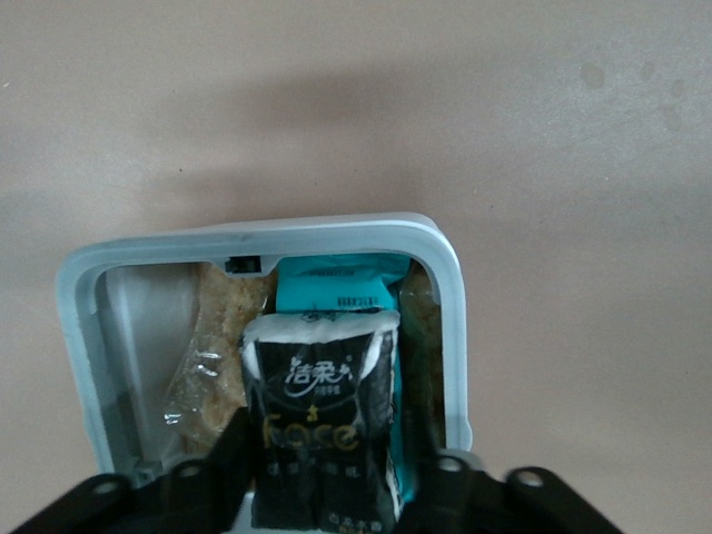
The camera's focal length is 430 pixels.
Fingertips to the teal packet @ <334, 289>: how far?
Roughly 52mm.
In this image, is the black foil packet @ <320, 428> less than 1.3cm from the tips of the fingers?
No.
